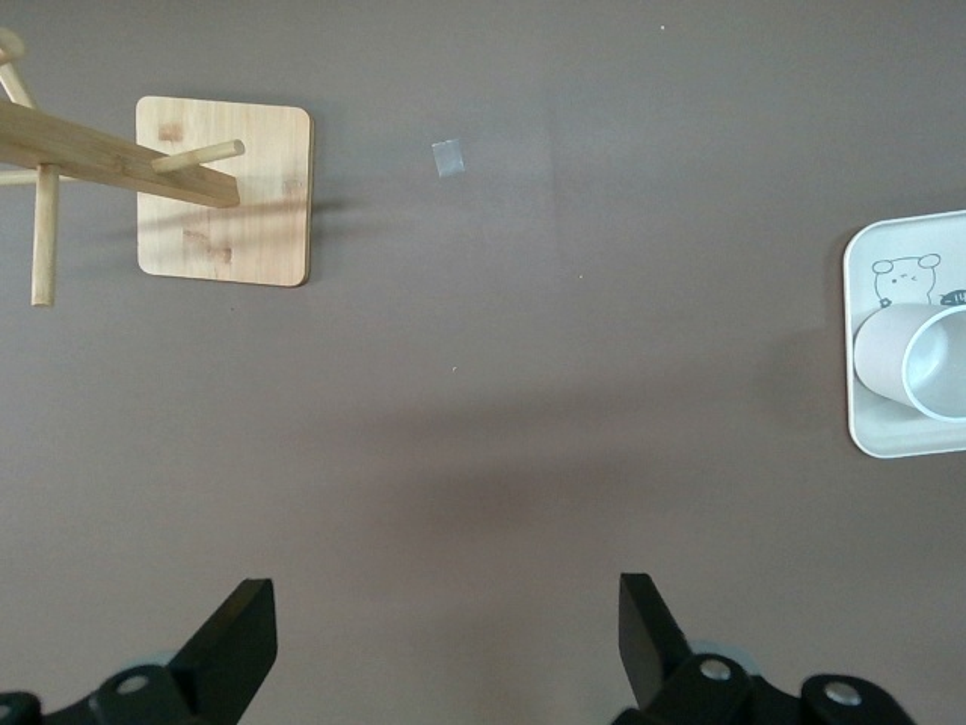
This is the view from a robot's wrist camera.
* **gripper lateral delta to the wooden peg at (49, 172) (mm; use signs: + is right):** -236
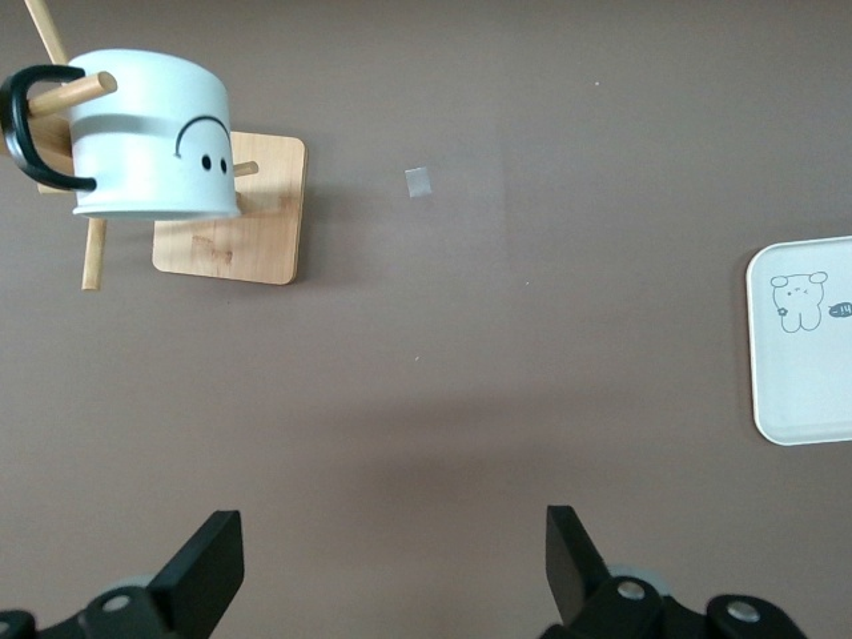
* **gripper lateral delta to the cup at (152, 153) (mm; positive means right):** -150
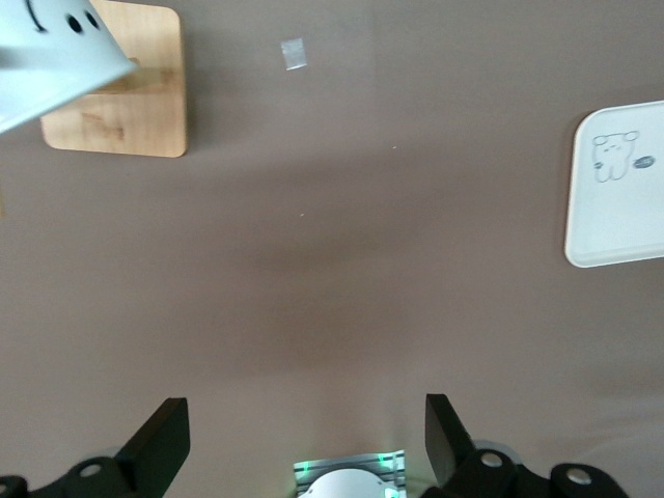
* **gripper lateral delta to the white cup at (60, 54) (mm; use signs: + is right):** -137
